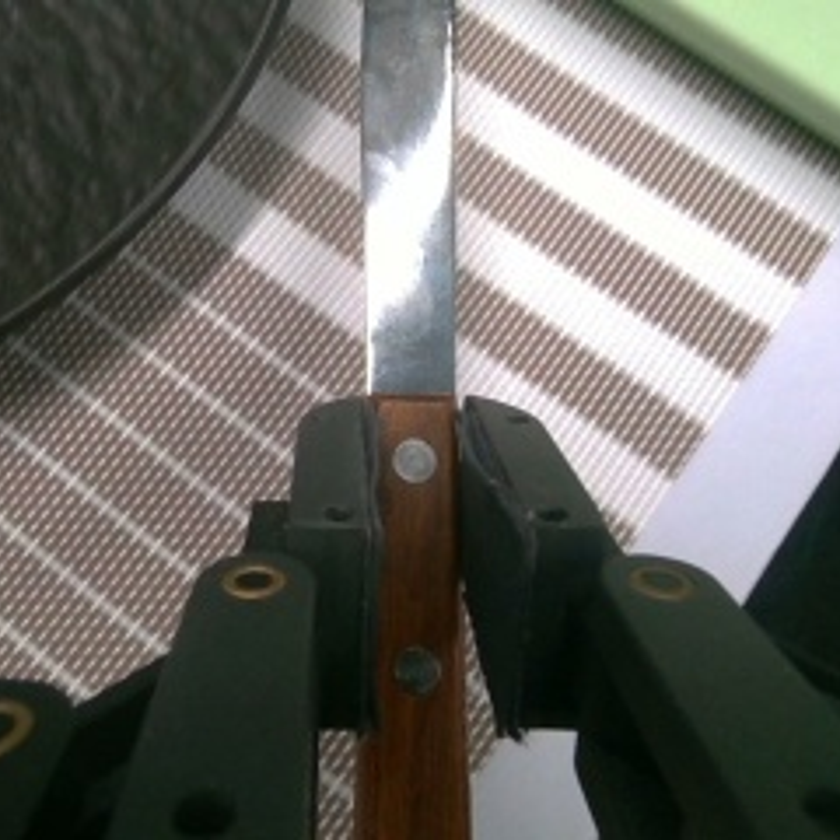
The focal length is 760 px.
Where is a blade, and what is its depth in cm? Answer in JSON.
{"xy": [421, 250], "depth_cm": 10.1}
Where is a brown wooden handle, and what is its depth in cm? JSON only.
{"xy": [411, 750], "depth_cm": 8.7}
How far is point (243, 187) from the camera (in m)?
0.14
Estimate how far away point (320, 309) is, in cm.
13.9
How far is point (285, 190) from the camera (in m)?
0.14
